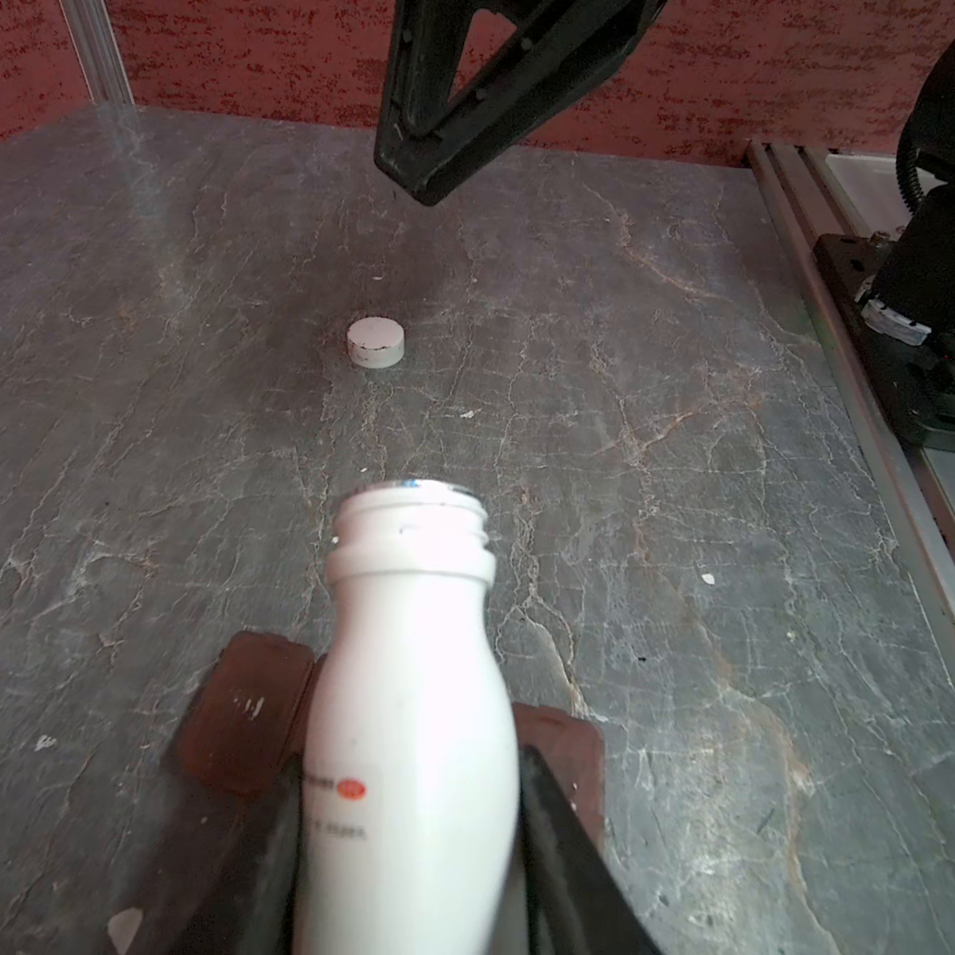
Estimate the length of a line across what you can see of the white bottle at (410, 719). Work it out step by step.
True span ≈ 3.1 cm
Opposite edges: (310, 714), (514, 726)
Span in pixels = sqrt((514 - 310)^2 + (726 - 714)^2) = 204 px
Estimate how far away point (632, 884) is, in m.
0.147
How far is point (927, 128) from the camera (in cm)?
24.5
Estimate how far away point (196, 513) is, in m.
0.231
